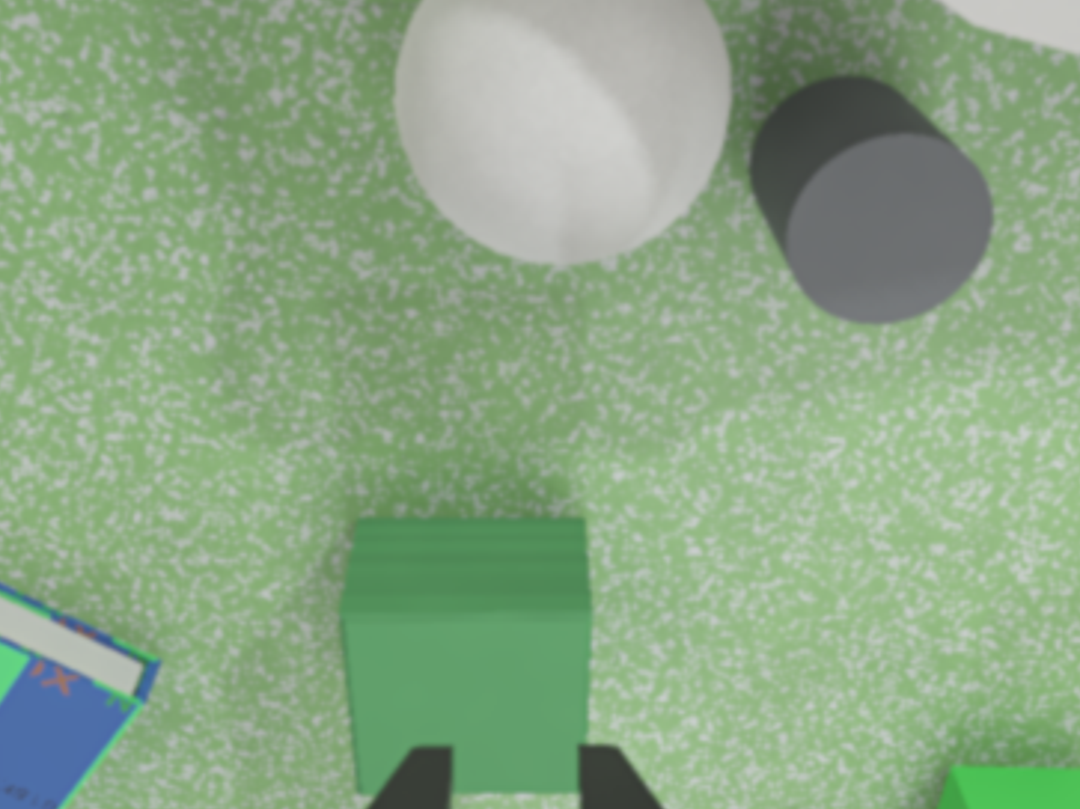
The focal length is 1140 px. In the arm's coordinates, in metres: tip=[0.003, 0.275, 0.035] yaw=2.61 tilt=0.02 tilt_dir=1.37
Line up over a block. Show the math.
Block: pixel (468, 649)
Spot straight below the gripper: (516, 480)
Gap right in the image ≈ -0.007 m
Gap up in the image ≈ -0.012 m
Image right, in the arm's axes = (cos(yaw), sin(yaw)) = (cos(2.61), sin(2.61)) = (-0.862, 0.507)
Image up, in the arm's axes = (-sin(yaw), cos(yaw)) = (-0.507, -0.862)
Move = gap right · image right + gap up · image up = -0.007 · (-0.862, 0.507) + (-0.012) · (-0.507, -0.862) = (0.012, 0.007) m
Target = tip + move = (0.003, 0.275) + (0.012, 0.007) = (0.015, 0.282) m
Distance to move = √(0.012² + 0.007²) = 0.014 m
Lined up already (within 0.02 m)? 0.014 < 0.02, so yes
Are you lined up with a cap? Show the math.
Cap: pixel (870, 200)
Spot straight below the gripper: (516, 480)
Gap right in the image ≈ 0.043 m
Gap up in the image ≈ 0.059 m
Image right, in the arm's axes = (cos(yaw), sin(yaw)) = (cos(2.61), sin(2.61)) = (-0.862, 0.507)
Image up, in the arm's axes = (-sin(yaw), cos(yaw)) = (-0.507, -0.862)
Move = gap right · image right + gap up · image up = 0.043 · (-0.862, 0.507) + 0.059 · (-0.507, -0.862) = (-0.067, -0.029) m
Target = tip + move = (0.003, 0.275) + (-0.067, -0.029) = (-0.064, 0.246) m
Distance to move = √((-0.067)² + (-0.029)²) = 0.073 m
Lined up (within 0.02 m)? 0.073 ≥ 0.02, so no
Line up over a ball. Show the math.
Ball: pixel (563, 93)
Spot straight below the gripper: (516, 480)
Gap right in the image ≈ 0.006 m
Gap up in the image ≈ 0.077 m
Image right, in the arm's axes = (cos(yaw), sin(yaw)) = (cos(2.61), sin(2.61)) = (-0.862, 0.507)
Image up, in the arm's axes = (-sin(yaw), cos(yaw)) = (-0.507, -0.862)
Move = gap right · image right + gap up · image up = 0.006 · (-0.862, 0.507) + 0.077 · (-0.507, -0.862) = (-0.044, -0.063) m
Target = tip + move = (0.003, 0.275) + (-0.044, -0.063) = (-0.041, 0.212) m
Distance to move = √((-0.044)² + (-0.063)²) = 0.077 m
Lined up already (within 0.02 m)? 0.077 ≥ 0.02, so no
